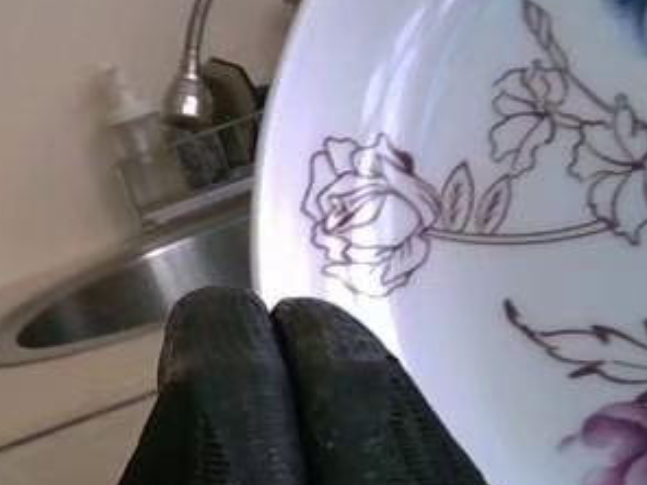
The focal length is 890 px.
i need the depth for the point at <280, 223>
Measure in m. Just the number.
0.147
Depth-wise, the point at <178, 271> or the point at <525, 90>: which comes first?
point at <525, 90>
Find the depth of the point at <230, 57>. Measure in m. Just the number.
0.971
Give the 3D distance separating the point at <280, 223> and the point at <193, 254>. Measure in m. Just the number.
0.740
How far back is the point at <193, 254> relative to the point at <180, 440>, as seen by the camera? Measure in m. Just the number.
0.811
